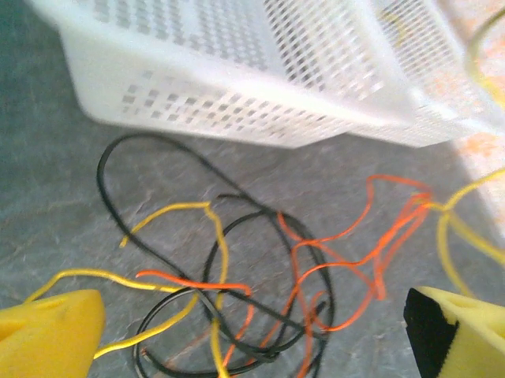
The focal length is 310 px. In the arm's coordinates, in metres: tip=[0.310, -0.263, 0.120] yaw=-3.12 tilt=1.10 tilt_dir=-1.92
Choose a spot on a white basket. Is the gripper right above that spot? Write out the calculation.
White basket: pixel (293, 70)
Where the gripper would land: (144, 333)
Error right in the image ≈ 0.105 m
Error up in the image ≈ 0.255 m
Image right, in the arm's axes = (cos(yaw), sin(yaw)) = (cos(-3.12), sin(-3.12)) = (-1.000, -0.022)
Image up, in the arm's axes = (-sin(yaw), cos(yaw)) = (0.022, -1.000)
Move = error right * image right + error up * image up = 0.105 * (-1.000, -0.022) + 0.255 * (0.022, -1.000) = (-0.099, -0.257) m
New position = tip + move = (0.310, -0.263) + (-0.099, -0.257) = (0.211, -0.520) m
Distance to move = sqrt((-0.099)^2 + (-0.257)^2) = 0.275 m
Lined up (within 0.02 m)? 0.275 >= 0.02, so no
